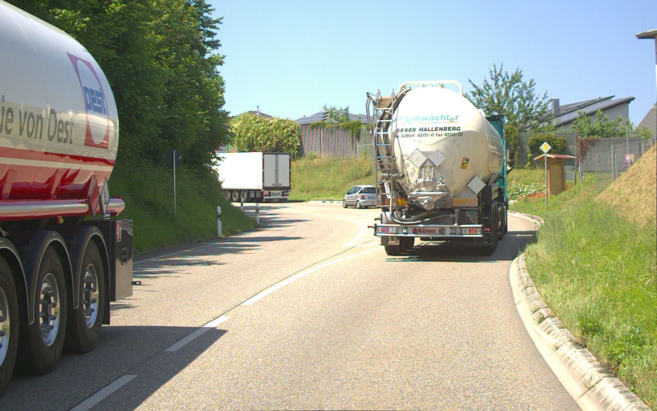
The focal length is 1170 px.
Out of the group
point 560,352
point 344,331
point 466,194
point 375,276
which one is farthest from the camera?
point 466,194

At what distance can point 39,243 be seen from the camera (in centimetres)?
909

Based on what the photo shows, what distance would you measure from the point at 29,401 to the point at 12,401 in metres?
0.13

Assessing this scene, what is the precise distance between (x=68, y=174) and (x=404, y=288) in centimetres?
873

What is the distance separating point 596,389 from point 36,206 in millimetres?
4421

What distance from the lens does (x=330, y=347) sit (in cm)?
1137

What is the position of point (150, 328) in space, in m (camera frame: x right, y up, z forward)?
(-1.91, -1.37, 12.73)

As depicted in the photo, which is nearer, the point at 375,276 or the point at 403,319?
the point at 403,319

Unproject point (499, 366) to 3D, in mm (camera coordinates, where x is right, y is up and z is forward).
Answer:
(1483, -1405, 10042)

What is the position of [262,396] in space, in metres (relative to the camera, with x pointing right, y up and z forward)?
(-0.46, -1.42, 8.59)

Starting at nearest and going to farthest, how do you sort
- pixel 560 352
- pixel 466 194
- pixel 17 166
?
pixel 17 166 < pixel 560 352 < pixel 466 194

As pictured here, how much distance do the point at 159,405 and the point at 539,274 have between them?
1067 centimetres

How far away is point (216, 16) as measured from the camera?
58.2 metres

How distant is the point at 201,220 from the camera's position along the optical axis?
131 ft

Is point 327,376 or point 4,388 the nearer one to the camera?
point 4,388

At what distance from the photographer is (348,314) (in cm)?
1444

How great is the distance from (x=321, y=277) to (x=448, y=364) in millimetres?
10239

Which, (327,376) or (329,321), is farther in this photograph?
(329,321)

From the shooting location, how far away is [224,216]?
4422cm

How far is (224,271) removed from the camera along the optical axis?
21.8 metres

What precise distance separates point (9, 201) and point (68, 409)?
196 centimetres

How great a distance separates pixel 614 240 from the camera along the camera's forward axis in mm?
19562

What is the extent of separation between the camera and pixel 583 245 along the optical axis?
912 inches
